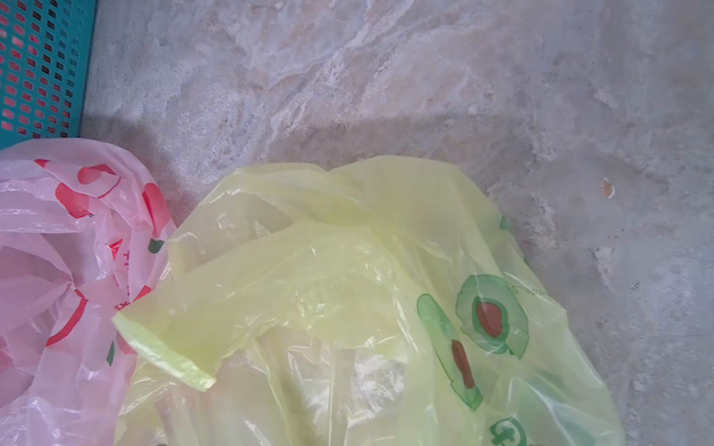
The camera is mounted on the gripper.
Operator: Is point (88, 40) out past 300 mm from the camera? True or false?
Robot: true
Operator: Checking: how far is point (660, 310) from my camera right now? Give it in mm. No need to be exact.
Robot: 201 mm
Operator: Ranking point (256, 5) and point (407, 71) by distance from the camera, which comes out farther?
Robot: point (256, 5)
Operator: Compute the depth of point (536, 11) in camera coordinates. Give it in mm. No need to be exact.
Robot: 247 mm
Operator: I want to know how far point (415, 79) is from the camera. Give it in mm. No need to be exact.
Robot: 273 mm
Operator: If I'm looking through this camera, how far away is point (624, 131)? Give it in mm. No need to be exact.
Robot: 219 mm
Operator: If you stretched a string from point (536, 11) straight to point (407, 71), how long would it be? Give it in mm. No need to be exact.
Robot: 88 mm
